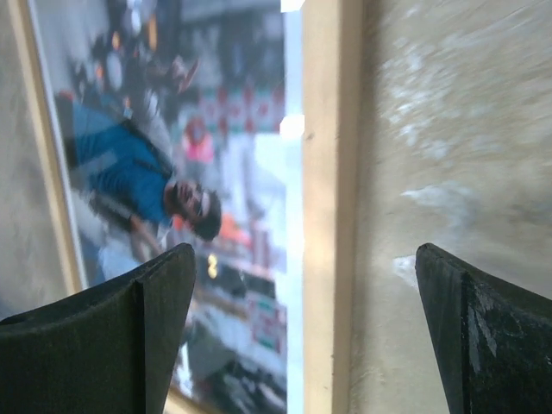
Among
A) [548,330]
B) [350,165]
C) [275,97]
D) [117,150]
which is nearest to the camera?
[548,330]

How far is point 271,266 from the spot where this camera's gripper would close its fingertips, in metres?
0.092

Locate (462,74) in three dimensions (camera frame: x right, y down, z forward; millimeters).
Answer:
(75, -53, 144)

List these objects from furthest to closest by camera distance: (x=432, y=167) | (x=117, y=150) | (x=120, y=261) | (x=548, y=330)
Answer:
(x=120, y=261) → (x=117, y=150) → (x=432, y=167) → (x=548, y=330)

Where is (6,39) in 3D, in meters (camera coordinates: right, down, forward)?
(-0.280, -0.175, 0.417)

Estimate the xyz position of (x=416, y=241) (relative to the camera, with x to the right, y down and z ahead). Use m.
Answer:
(0.067, 0.017, 0.173)

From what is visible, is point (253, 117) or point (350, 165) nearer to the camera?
point (350, 165)

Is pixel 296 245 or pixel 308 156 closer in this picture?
pixel 308 156

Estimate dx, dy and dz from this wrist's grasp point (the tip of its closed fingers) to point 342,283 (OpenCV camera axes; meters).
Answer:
(0.024, 0.023, 0.050)

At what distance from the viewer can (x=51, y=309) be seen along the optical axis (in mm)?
89

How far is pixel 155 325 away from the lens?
0.370 ft

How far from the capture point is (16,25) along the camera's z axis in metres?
0.388

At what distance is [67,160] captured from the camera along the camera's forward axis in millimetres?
386

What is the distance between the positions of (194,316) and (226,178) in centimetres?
12.9

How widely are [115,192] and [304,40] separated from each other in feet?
0.787

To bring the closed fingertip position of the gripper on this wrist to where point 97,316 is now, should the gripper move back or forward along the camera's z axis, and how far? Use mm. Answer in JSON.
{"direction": "back", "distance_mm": 65}

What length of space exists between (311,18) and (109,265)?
0.317 meters

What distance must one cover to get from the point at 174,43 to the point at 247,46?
64mm

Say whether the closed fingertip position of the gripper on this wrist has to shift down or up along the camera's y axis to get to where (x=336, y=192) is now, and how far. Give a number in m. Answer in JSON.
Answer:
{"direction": "up", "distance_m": 0.025}

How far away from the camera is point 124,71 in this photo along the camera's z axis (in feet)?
0.960

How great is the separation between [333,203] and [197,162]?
118mm

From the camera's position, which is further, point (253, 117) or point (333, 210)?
point (253, 117)

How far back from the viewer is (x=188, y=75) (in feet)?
0.813

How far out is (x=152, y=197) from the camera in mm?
307

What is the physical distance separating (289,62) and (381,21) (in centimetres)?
5.2

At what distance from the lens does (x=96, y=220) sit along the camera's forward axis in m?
0.381

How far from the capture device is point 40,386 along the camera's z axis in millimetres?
67
